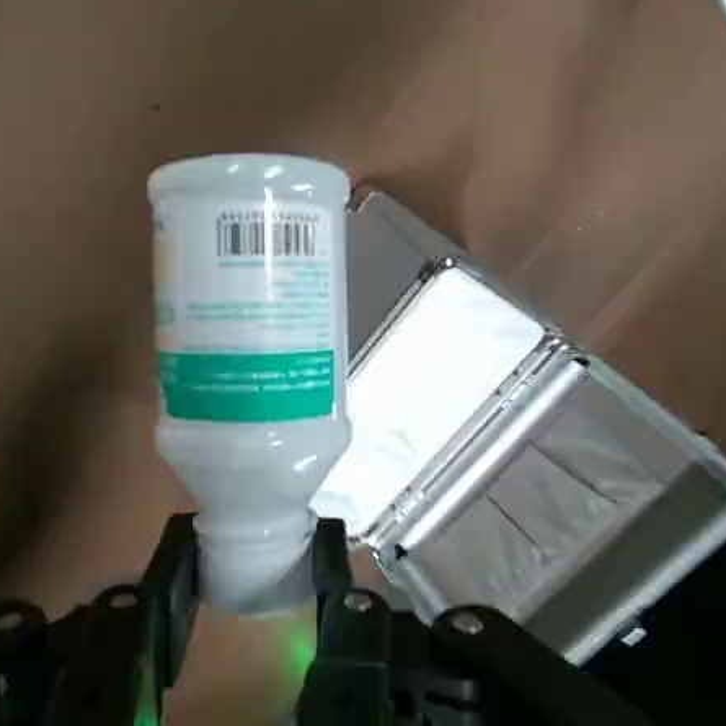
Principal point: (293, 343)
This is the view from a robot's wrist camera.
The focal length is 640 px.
Operator: quick one: x, y, z of the white hydrogen peroxide bottle from the camera in inches? axes x right, y down, z forward.
Robot: (-0.3, -0.9, 4.9)
Operator: Where in 3D space is the green label, relative to the camera? Use the camera axes x right, y down, z forward and give the answer in inches.
Robot: (-0.7, 0.3, 5.0)
